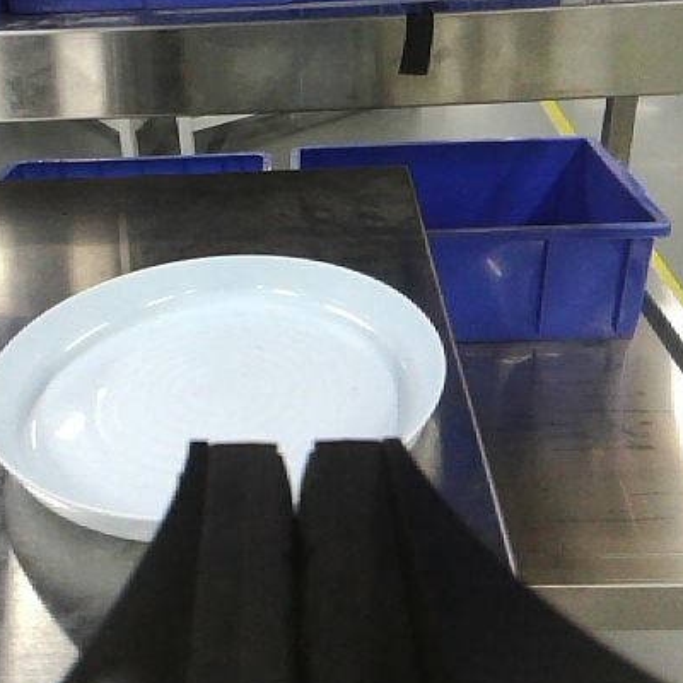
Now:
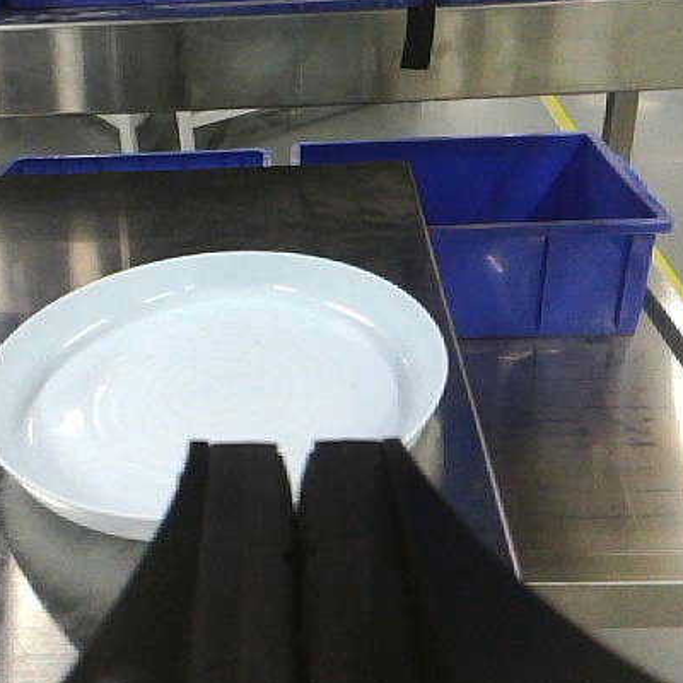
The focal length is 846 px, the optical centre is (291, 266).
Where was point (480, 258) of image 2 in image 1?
[479, 262]
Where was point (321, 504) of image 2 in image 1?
on the gripper
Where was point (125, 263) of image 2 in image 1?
[126, 267]
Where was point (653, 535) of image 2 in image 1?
[652, 538]
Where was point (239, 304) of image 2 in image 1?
[240, 308]
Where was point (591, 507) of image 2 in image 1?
[590, 511]
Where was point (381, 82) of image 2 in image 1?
[380, 87]
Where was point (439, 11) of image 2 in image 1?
[438, 16]
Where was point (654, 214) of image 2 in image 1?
[653, 218]
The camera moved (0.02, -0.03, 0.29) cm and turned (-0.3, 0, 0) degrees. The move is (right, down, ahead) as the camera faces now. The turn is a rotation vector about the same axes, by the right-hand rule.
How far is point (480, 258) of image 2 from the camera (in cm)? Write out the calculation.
Same point in image 1: (479, 262)
Lens distortion: small
With the camera's turn undone = (479, 262) rotated by (0.3, 0, 0) degrees = (479, 258)
Shift in x = 479 - 480 = -1 px, too small to triangulate
Depth ~ 102.1 cm
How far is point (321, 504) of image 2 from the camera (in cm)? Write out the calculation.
Same point in image 1: it moves with the camera, so can't triangulate
Depth ~ 9.9 cm
